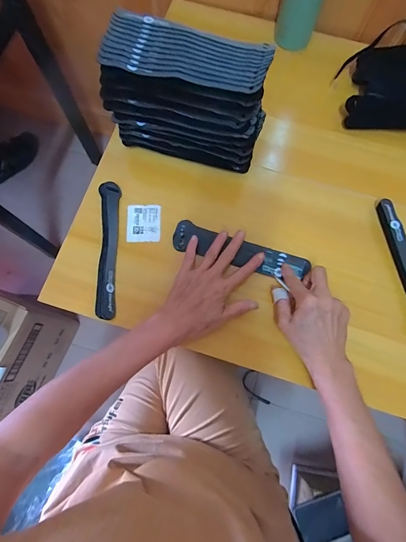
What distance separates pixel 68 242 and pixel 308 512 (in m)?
0.710

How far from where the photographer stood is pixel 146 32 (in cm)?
37.8

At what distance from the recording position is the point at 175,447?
1.346 feet

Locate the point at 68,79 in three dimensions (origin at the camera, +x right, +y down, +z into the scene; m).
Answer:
(-0.344, -0.487, 0.792)

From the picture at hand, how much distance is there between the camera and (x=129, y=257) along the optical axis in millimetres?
463

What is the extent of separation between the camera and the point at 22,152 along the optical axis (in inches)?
47.87

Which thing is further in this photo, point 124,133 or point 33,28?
point 33,28

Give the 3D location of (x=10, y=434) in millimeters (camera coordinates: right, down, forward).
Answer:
(-171, 145, 277)

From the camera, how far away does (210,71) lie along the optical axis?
37.5 centimetres

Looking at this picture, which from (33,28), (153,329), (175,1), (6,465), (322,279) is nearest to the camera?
(6,465)

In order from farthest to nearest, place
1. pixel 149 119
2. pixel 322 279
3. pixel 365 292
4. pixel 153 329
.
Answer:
pixel 365 292 → pixel 149 119 → pixel 322 279 → pixel 153 329

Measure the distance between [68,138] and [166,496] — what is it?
114.8cm

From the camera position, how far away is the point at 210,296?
39.7 cm

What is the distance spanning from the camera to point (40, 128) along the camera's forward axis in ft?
4.032

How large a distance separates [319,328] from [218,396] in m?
0.184

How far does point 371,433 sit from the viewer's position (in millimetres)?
327

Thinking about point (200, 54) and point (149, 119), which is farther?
point (149, 119)

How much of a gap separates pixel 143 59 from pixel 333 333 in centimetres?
40.2

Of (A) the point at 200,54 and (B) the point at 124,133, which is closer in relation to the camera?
(A) the point at 200,54

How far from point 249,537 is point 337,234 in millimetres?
420

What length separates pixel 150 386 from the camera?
50.0cm

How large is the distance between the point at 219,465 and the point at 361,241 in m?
0.389

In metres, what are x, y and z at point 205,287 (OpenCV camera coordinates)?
(0.003, 0.021, 0.398)
